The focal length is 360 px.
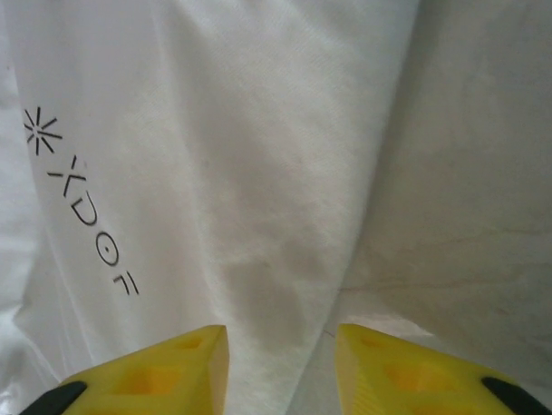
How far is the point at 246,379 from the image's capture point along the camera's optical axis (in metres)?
0.141

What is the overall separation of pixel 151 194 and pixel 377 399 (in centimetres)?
11.4

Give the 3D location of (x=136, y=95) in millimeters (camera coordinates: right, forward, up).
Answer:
(-51, 130, 41)

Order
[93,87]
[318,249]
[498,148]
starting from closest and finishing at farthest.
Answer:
[498,148]
[318,249]
[93,87]

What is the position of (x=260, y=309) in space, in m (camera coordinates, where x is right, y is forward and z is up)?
(-0.005, 0.126, -0.036)

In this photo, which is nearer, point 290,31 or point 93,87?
point 290,31

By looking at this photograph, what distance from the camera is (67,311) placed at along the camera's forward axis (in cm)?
24.6

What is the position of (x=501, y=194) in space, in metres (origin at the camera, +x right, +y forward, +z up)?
(0.047, 0.073, 0.003)

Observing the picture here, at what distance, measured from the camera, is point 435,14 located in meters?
0.070

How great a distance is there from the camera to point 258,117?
0.329 feet

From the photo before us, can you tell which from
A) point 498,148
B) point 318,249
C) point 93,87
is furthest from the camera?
point 93,87

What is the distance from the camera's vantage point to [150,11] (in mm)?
112

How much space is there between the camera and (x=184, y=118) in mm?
119

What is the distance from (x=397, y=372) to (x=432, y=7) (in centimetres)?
7.3

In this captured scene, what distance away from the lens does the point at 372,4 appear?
7.6 cm

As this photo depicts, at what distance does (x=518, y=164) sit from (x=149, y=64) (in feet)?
0.365

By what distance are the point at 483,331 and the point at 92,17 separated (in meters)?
0.160

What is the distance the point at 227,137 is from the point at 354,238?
1.92 inches

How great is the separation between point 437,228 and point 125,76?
0.116 metres

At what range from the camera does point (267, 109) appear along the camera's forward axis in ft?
0.321

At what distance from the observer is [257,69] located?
9.6 cm

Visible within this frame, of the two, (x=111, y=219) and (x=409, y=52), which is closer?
(x=409, y=52)
